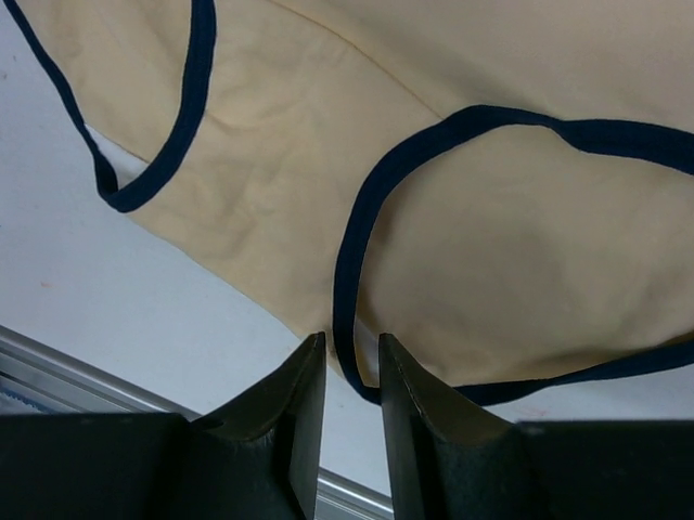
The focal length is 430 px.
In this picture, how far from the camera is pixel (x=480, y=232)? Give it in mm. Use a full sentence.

Pixel (x=480, y=232) appears at a camera distance of 127 mm.

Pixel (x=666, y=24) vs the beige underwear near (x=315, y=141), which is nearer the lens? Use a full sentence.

Between pixel (x=666, y=24) and the beige underwear near (x=315, y=141), the one more in the foreground is pixel (x=666, y=24).

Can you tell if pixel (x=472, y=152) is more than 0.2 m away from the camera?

No.

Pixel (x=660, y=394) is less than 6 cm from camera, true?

No.

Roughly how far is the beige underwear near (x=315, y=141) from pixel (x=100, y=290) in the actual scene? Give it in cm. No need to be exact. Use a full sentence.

The estimated distance from pixel (x=100, y=290) to the beige underwear near (x=315, y=141) is 14 cm.

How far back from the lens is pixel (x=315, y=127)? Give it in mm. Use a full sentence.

Pixel (x=315, y=127) has a depth from the camera of 127 mm.

